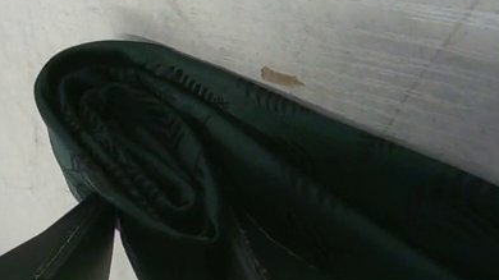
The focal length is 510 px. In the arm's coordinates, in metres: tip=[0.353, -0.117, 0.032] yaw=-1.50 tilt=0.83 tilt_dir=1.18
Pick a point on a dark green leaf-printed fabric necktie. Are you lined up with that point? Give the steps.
Dark green leaf-printed fabric necktie: at (190, 147)
Going straight down, the gripper lands at: (163, 208)
Error right in the image: about 0.007 m
Error up in the image: about 0.023 m
Image right, in the arm's axes = (cos(yaw), sin(yaw)) = (cos(-1.50), sin(-1.50)) = (0.071, -0.997)
Image up, in the arm's axes = (-sin(yaw), cos(yaw)) = (0.997, 0.071)
Move = error right * image right + error up * image up = 0.007 * (0.071, -0.997) + 0.023 * (0.997, 0.071) = (0.023, -0.005) m
Target = tip + move = (0.353, -0.117) + (0.023, -0.005) = (0.376, -0.122) m
Length of the move = sqrt(0.023^2 + (-0.005)^2) = 0.024 m
Lined up (within 0.02 m)? 0.024 >= 0.02, so no
